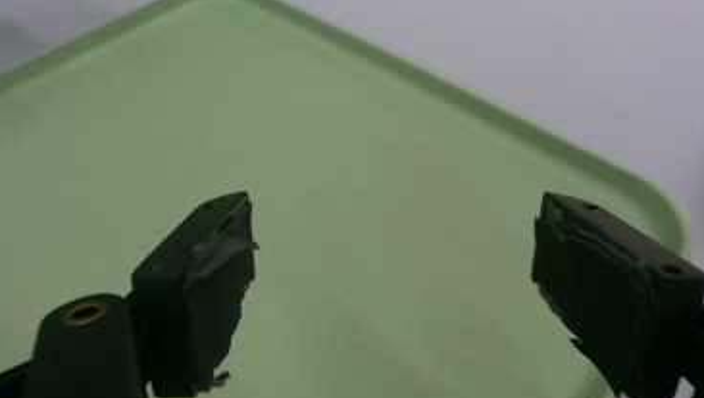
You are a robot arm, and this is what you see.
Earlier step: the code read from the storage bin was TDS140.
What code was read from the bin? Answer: The code read from the storage bin was TDS140.
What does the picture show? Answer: An empty green tray on a pale surface, seen between two dark, worn gripper fingers.
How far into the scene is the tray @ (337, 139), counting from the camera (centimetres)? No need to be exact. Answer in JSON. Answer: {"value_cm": 24}
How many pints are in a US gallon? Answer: Eight pints
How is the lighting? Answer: The lighting is rather dim, with soft shadows.
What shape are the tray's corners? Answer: The tray's corners are rounded.
